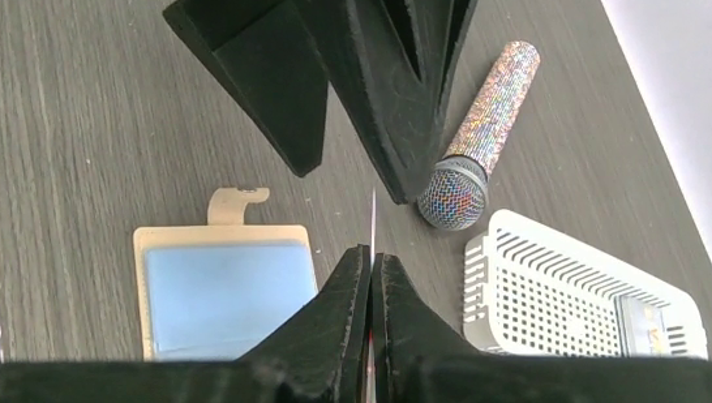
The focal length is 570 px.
> Hey, which is nearer the camera, the surface at x=577, y=292 or the surface at x=475, y=273? Reply in plain English.
Between the surface at x=577, y=292 and the surface at x=475, y=273, the one that comes first in depth is the surface at x=475, y=273.
> How much larger is the depth of the surface at x=291, y=308 than that of the surface at x=359, y=328 (inches)? Reply in plain English.
The offset in depth of the surface at x=291, y=308 relative to the surface at x=359, y=328 is 9.2 inches.
> Camera-to-surface at x=98, y=187 range (inches)? Reply in plain English.
Measured from the camera, the surface at x=98, y=187 is 11.8 inches away.
